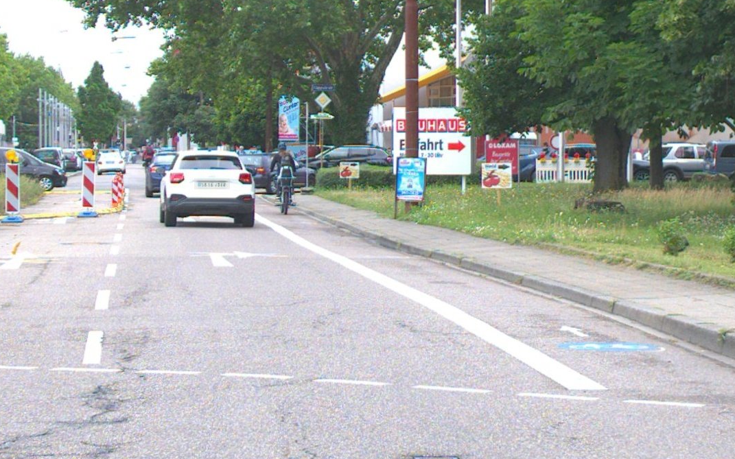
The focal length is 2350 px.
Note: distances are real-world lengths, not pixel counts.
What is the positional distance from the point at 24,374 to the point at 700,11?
24.6 meters

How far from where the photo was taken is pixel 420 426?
1216 cm

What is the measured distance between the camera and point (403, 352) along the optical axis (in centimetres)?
1607

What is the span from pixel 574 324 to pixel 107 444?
7596 millimetres

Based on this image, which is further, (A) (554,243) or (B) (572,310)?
(A) (554,243)

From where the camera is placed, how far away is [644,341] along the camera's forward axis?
681 inches

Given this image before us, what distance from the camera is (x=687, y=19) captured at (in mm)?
38541

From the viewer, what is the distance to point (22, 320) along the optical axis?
19244 mm

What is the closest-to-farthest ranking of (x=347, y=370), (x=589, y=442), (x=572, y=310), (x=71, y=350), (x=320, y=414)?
1. (x=589, y=442)
2. (x=320, y=414)
3. (x=347, y=370)
4. (x=71, y=350)
5. (x=572, y=310)

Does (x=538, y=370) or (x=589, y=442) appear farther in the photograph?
(x=538, y=370)

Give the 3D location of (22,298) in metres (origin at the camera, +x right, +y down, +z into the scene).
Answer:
(-3.16, 0.62, 21.55)

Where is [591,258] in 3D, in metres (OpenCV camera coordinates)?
(2.50, 0.32, 26.28)

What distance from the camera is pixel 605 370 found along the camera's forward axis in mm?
15101

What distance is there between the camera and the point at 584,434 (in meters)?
12.0

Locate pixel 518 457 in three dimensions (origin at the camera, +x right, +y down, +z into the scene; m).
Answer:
(0.71, 1.07, 11.14)

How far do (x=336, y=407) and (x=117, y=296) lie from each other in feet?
28.3

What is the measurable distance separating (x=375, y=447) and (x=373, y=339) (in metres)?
5.49

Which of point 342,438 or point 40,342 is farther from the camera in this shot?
point 40,342

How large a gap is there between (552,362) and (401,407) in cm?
269

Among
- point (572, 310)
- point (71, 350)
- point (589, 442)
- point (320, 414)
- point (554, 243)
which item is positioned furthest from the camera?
point (554, 243)

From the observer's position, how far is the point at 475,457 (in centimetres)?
1100

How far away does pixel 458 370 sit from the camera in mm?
14853

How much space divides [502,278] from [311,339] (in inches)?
303
